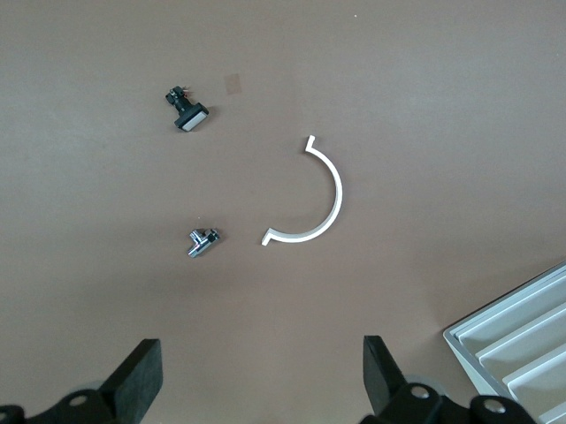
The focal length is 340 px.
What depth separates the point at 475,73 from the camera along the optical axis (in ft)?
1.775

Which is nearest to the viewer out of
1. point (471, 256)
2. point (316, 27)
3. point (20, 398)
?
point (316, 27)

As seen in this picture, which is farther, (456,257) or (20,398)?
(20,398)

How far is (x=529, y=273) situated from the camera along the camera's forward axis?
23.68 inches

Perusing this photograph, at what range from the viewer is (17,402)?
643mm

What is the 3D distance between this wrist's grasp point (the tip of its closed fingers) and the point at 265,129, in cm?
44.3

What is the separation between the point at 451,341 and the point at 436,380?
0.341 ft

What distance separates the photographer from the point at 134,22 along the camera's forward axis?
0.526 m

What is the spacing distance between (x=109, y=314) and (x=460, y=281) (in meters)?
0.632

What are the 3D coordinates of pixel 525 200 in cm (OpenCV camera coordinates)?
(40.7, -2.7, 57.7)

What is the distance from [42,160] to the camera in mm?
566

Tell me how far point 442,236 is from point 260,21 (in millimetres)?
462

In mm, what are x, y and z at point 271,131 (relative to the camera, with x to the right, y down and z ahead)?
(-22, -138, 558)

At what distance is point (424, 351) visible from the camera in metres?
0.629

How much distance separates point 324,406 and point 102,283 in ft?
1.543

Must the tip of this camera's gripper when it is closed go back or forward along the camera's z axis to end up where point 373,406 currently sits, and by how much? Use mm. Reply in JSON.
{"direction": "back", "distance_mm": 35}

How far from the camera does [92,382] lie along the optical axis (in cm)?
64.3

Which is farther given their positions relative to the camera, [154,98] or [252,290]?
[252,290]

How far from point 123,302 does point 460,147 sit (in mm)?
640

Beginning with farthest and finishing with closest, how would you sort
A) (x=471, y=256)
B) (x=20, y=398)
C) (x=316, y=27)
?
(x=20, y=398)
(x=471, y=256)
(x=316, y=27)

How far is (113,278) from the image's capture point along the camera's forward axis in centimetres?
60.3

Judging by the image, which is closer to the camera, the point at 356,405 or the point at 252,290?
the point at 252,290

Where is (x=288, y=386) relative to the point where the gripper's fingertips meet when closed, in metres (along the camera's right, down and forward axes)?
(0.016, 0.260, 0.478)

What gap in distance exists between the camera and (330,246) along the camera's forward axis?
0.593 meters

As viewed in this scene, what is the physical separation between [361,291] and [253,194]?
25.5 centimetres

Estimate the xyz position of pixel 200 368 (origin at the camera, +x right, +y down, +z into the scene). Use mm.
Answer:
(-159, 286, 636)

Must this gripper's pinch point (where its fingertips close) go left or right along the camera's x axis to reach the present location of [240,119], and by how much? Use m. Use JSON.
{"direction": "left", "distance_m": 0.062}
